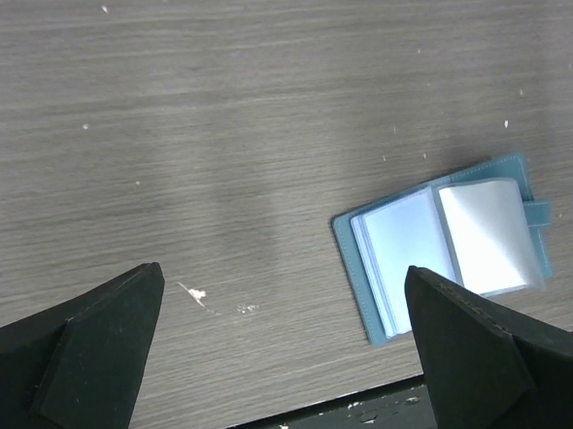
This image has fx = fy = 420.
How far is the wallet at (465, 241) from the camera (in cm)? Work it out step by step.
Real span ~ 16.0 cm
Opposite edges: (350, 282), (550, 212)
Apparent span = sqrt((550 - 350)**2 + (282 - 212)**2) = 212 px
Depth = focal length * real span / apparent span = 420 * 16.0 / 212 = 31.7 cm
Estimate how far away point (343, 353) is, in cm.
31.5
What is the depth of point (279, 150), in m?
0.29
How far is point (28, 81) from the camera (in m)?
0.25
